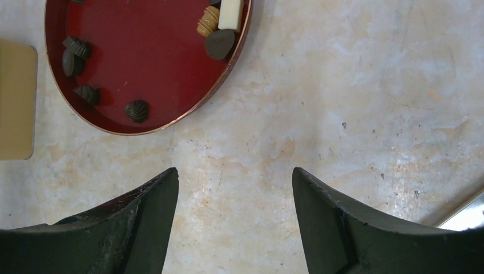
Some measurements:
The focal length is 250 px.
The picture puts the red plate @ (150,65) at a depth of 305 millimeters.
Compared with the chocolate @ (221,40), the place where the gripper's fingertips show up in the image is lower.
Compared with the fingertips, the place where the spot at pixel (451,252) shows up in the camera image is lower.
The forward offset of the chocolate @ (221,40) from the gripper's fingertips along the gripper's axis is 159 millimeters.
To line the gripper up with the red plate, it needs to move 110 millimeters to the left.
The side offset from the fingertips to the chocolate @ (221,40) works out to 17 millimeters to the left.
